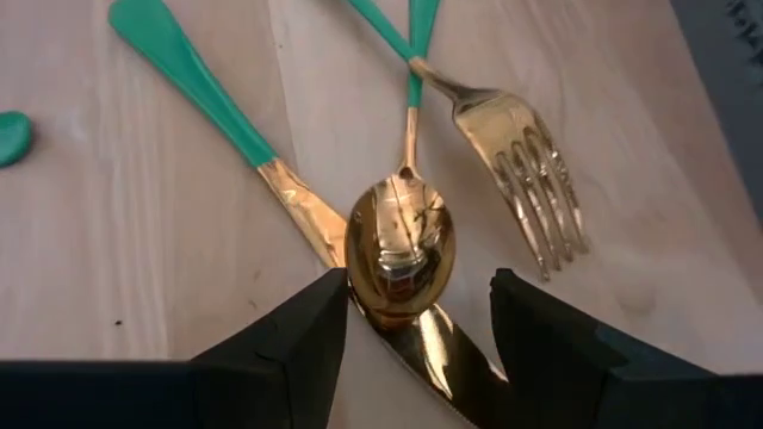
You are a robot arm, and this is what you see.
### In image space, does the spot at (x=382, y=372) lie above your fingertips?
no

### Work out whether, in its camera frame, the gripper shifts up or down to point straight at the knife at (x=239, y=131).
up

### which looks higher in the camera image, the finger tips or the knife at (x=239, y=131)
the knife at (x=239, y=131)

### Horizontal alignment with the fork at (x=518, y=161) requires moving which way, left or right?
right

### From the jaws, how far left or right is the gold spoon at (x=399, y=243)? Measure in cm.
0.6 cm left

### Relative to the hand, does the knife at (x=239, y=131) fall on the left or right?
left

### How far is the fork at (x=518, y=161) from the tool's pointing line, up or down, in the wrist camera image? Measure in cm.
2.9 cm up

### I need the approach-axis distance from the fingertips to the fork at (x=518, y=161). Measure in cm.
2.4 cm

